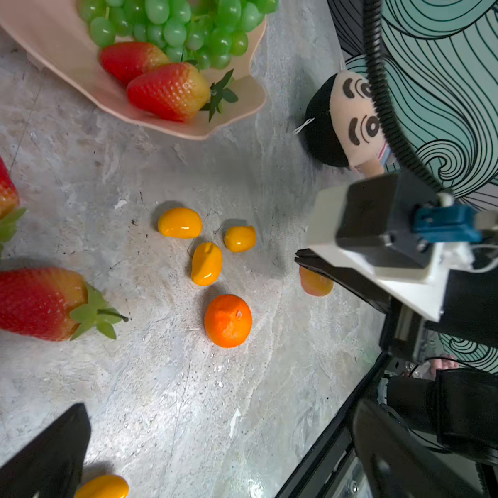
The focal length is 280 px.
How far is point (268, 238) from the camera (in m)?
0.319
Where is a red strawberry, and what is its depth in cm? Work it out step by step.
Pixel: (128, 59)
Opposite edges: (106, 70), (155, 45)
Size in the image = √((155 - 106)² + (70 - 45)²) = 55 px
Real size ≈ 4.2 cm
Depth = focal length · real size / size in the image = 280 · 4.2 / 55 = 21.4 cm
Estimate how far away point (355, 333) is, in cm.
39.8
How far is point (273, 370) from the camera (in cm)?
29.0
